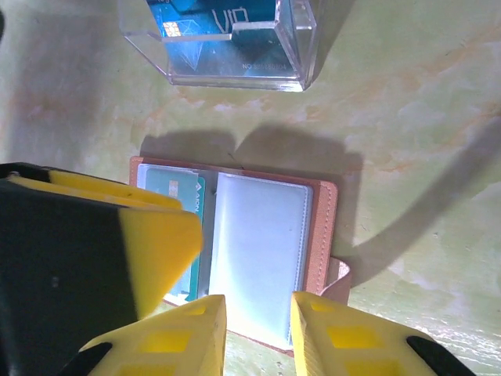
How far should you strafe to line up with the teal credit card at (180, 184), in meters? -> 0.050 meters left
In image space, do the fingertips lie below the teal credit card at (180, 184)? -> Yes
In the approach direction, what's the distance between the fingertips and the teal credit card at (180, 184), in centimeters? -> About 11.7 centimeters
